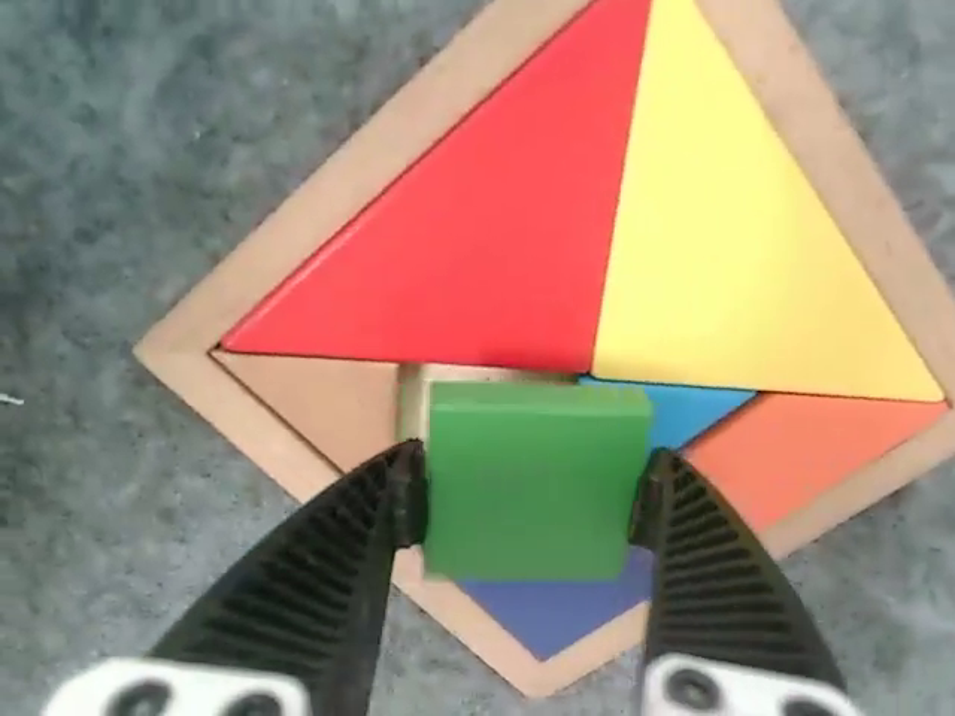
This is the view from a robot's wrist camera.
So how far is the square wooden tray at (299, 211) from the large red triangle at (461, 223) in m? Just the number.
0.028
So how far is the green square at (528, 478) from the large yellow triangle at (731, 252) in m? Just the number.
0.053
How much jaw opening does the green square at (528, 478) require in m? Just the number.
0.036
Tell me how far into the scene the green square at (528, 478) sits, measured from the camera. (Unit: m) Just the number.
0.117
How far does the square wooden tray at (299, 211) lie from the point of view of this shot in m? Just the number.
0.115
